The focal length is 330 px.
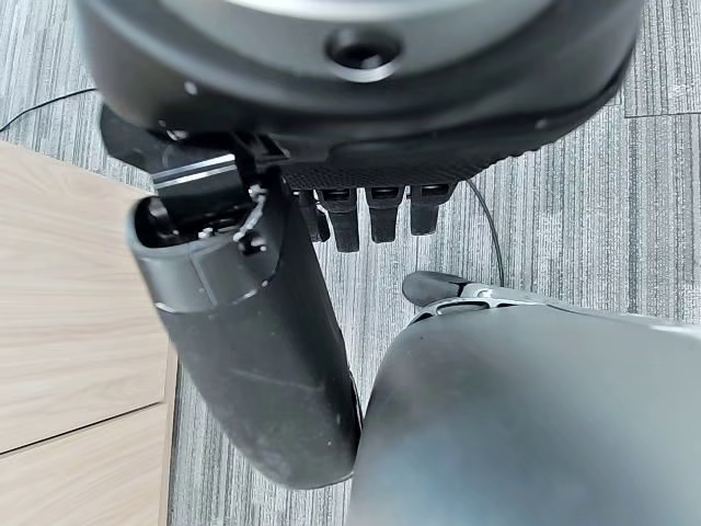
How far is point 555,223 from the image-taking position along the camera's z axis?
0.54 metres

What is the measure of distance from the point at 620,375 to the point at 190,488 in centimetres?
86.7

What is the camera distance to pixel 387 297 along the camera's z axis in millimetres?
615

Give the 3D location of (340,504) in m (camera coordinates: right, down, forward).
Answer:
(-0.017, 0.428, 0.618)

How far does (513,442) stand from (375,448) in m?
0.04

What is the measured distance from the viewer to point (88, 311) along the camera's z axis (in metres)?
0.53

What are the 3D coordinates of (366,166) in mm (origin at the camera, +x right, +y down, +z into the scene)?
(3, -21, 62)

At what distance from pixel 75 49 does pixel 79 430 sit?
87.3 cm

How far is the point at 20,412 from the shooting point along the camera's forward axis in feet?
1.48

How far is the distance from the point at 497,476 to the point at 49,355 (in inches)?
24.86

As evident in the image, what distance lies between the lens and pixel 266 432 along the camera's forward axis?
7.8 centimetres

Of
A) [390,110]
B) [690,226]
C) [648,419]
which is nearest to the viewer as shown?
[390,110]

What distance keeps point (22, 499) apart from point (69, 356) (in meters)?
0.20

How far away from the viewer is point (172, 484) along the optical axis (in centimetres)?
74.2

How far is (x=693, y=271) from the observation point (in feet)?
1.56

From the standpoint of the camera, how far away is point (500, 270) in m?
0.56

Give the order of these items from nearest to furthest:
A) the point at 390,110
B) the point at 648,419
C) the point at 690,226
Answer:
the point at 390,110, the point at 648,419, the point at 690,226

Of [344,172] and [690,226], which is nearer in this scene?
[344,172]

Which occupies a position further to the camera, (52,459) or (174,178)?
(52,459)

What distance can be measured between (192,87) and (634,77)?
71.3cm

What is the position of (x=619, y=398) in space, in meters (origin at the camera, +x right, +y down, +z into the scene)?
(0.067, 0.031, 0.082)

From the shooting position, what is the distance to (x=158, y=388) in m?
0.67

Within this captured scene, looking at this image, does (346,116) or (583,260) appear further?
(583,260)
